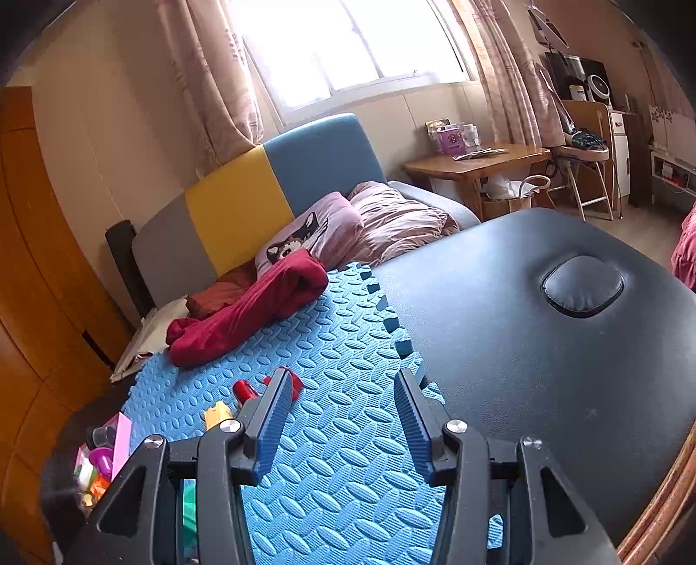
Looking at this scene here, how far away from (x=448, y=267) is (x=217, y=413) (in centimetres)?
38.2

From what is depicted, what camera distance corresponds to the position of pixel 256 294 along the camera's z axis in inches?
16.18

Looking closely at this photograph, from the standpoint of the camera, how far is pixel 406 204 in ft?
2.02

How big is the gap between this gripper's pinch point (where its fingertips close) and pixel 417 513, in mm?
128

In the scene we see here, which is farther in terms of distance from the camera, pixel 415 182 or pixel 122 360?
pixel 415 182

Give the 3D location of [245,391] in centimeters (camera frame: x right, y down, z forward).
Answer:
(-11.1, 10.2, 28.1)

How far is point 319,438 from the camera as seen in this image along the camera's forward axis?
8.99 inches

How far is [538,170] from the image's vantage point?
2.688 feet

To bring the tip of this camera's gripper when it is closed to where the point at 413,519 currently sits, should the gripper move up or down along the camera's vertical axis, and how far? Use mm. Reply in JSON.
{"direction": "down", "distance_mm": 119}

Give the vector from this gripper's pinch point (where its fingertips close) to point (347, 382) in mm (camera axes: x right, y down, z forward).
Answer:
(4, 48, 146)

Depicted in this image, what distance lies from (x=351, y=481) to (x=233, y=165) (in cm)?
106.4

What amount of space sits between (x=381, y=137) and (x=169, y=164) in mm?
1044

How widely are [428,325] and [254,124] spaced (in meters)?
1.06

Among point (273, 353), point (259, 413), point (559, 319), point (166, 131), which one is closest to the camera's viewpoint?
point (259, 413)

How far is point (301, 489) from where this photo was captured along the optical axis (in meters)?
0.19

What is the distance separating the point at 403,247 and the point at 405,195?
1.139 feet

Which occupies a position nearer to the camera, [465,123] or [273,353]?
[273,353]

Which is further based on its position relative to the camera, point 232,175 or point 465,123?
point 465,123

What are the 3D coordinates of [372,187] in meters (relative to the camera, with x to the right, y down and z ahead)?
(0.104, -0.397, 0.855)

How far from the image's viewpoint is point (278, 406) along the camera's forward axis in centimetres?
8.9

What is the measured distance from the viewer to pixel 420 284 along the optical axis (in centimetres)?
37.8

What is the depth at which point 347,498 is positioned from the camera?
171mm

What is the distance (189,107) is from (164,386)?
1114 mm

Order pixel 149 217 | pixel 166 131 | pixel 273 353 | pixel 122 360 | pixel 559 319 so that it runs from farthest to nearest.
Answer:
1. pixel 149 217
2. pixel 166 131
3. pixel 122 360
4. pixel 273 353
5. pixel 559 319

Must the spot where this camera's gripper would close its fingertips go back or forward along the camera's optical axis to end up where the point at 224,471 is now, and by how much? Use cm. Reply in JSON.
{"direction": "back", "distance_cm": 7.6}

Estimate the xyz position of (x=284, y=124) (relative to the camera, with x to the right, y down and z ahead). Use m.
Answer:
(-0.276, -0.857, 1.051)

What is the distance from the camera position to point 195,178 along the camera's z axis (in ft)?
3.36
